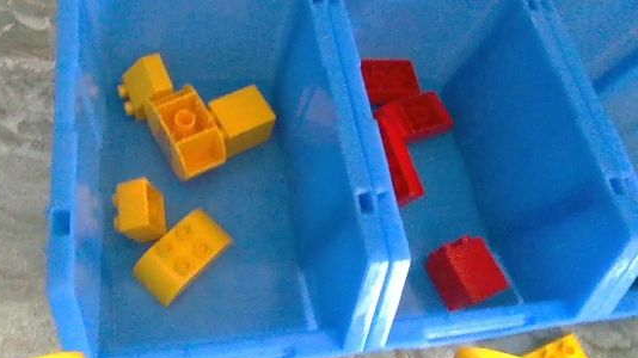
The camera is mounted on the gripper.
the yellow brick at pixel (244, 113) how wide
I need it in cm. Approx. 3.8 cm
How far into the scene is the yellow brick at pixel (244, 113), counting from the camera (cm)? Approx. 33.2 cm
